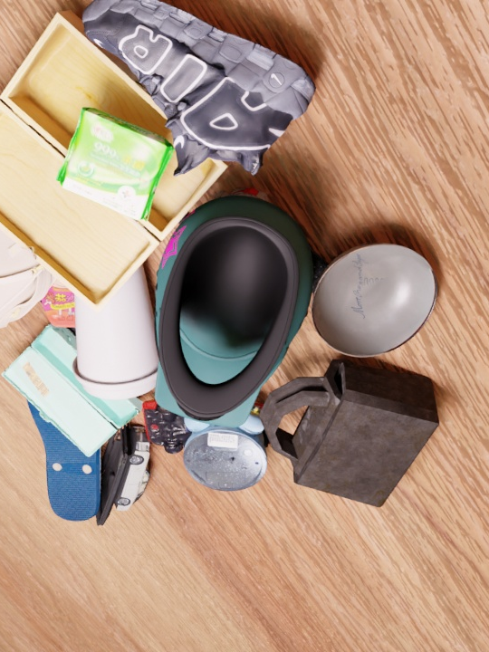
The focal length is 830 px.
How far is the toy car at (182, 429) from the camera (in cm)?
121.2
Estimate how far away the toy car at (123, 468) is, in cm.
133.1
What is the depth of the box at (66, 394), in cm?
124.3
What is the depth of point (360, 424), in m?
1.045
